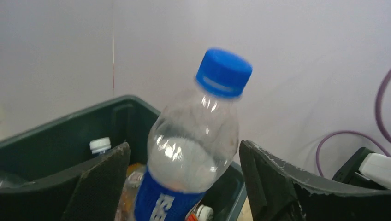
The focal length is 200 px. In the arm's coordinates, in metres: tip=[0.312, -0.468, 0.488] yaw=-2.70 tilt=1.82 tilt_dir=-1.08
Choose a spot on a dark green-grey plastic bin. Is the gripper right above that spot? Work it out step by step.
Dark green-grey plastic bin: at (64, 126)
Spot straight below the gripper: (188, 144)
Gap right in the image ~ -0.168 m
Gap up in the image ~ 0.125 m
Image right, in the arm's axes = (cos(yaw), sin(yaw)) = (cos(-2.70), sin(-2.70)) = (-0.904, -0.427)
Image up, in the arm's axes = (-sin(yaw), cos(yaw)) = (0.427, -0.904)
Move = gap right * image right + gap up * image up = -0.168 * (-0.904, -0.427) + 0.125 * (0.427, -0.904) = (0.205, -0.041) m
Goal = tip + move = (0.312, -0.468) + (0.205, -0.041) = (0.517, -0.509) m
Distance to move = sqrt(0.205**2 + (-0.041)**2) = 0.209 m
Lined up (within 0.02 m)? 0.209 >= 0.02, so no
